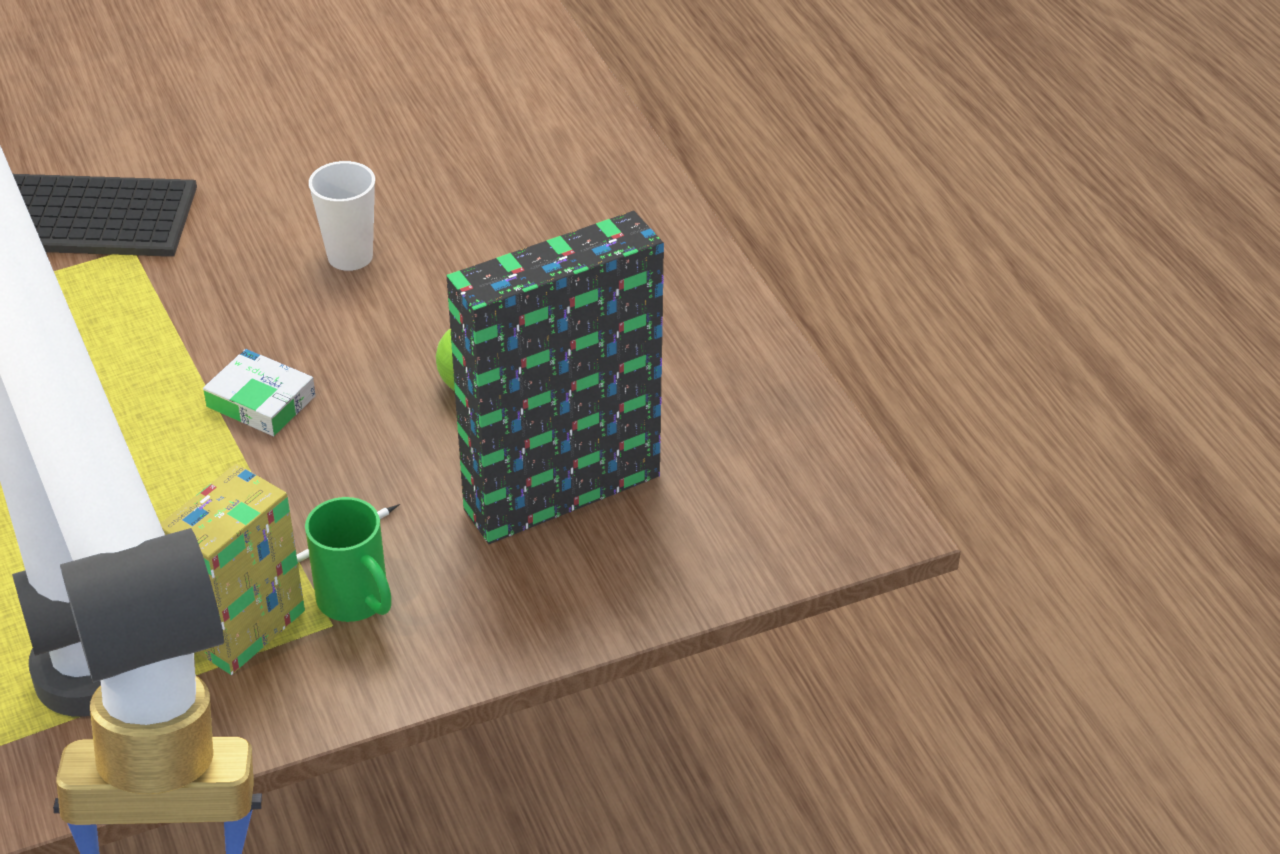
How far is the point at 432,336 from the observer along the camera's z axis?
91.11 inches

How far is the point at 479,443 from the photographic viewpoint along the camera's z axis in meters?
2.00

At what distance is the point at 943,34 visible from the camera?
13.533 feet

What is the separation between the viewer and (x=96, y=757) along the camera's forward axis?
1350 millimetres

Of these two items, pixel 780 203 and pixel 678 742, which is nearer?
pixel 678 742

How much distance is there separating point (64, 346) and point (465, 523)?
75.2 centimetres

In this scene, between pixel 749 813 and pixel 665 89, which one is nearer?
pixel 749 813

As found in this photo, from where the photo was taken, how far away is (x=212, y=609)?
129.1 cm

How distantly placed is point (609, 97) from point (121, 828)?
116.9cm

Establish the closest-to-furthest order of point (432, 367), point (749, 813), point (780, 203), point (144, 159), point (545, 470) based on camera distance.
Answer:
point (545, 470)
point (432, 367)
point (144, 159)
point (749, 813)
point (780, 203)

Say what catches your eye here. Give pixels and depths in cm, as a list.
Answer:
- cup [345, 212]: 232.8 cm

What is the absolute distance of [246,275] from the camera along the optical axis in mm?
2388

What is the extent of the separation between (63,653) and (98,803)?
0.57m

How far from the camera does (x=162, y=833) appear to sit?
2.76 m

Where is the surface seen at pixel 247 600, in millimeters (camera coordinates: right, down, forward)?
(-357, 158, 1935)

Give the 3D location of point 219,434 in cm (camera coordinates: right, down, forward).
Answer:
(-43.5, 0.8, 220.0)

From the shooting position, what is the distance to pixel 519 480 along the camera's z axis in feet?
6.73

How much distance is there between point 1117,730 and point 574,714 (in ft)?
2.42
